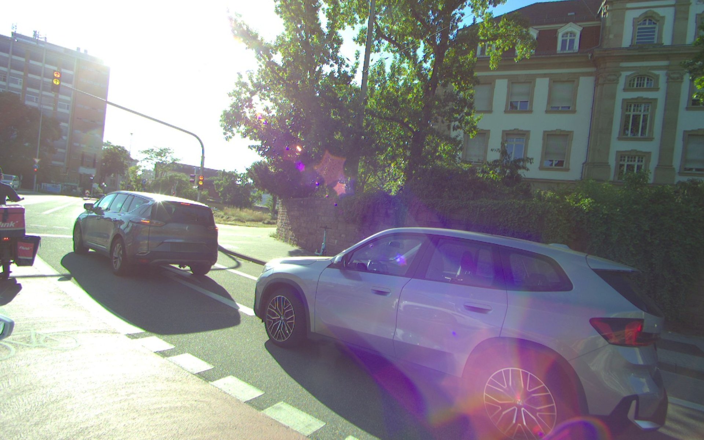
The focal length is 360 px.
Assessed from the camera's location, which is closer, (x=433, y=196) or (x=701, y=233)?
(x=701, y=233)

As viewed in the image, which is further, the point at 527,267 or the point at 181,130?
the point at 181,130

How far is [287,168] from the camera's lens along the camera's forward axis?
18.6m

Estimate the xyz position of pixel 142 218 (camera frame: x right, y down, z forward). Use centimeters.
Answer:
(-402, -21, 690)

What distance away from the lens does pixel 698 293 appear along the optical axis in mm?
7582

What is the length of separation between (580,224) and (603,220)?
467 mm

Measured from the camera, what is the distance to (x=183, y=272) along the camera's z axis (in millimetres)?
8504

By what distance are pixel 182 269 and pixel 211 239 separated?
6.03ft

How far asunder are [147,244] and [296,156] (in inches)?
518

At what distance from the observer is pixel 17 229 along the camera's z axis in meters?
5.56

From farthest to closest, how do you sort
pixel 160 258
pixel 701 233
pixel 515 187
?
pixel 515 187
pixel 701 233
pixel 160 258

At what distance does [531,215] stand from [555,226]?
2.04ft

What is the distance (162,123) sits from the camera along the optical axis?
18.2 meters

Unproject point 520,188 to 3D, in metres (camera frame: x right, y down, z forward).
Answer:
(5.07, -1.21, 11.03)

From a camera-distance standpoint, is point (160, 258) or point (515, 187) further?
point (515, 187)

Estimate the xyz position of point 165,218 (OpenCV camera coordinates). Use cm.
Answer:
(-366, -21, 703)

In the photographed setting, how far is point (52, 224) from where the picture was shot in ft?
50.2

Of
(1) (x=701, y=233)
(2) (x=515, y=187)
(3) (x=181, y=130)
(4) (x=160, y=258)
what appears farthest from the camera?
(3) (x=181, y=130)

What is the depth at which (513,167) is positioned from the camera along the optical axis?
1213 centimetres

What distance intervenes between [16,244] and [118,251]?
65.7 inches

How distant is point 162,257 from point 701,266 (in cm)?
1078

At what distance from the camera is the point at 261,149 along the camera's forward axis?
19338 mm

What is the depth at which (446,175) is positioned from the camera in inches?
454
